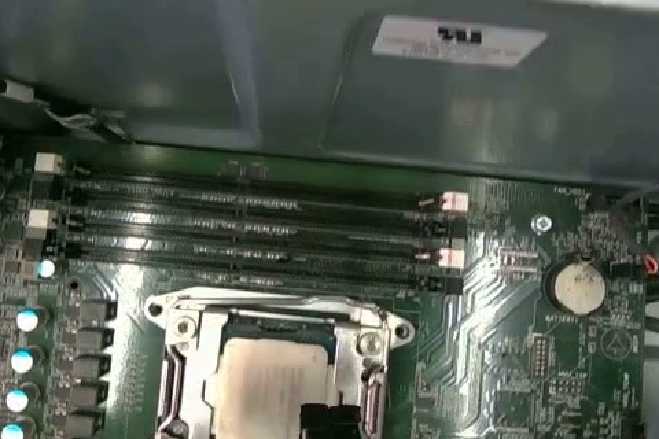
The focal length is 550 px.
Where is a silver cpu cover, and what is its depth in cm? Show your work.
Pixel: (250, 357)
Opposite edges: (160, 382), (385, 398)
Apparent size = √((385 − 160)² + (398 − 382)²) = 226 px
Real size ≈ 8.3 cm
Depth = focal length × real size ÷ apparent size = 550 × 8.3 ÷ 226 = 20.2 cm
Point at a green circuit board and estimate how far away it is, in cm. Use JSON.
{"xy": [504, 377], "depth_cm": 20.8}
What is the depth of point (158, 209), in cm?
20.8
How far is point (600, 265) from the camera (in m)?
0.207
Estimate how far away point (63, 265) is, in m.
0.207
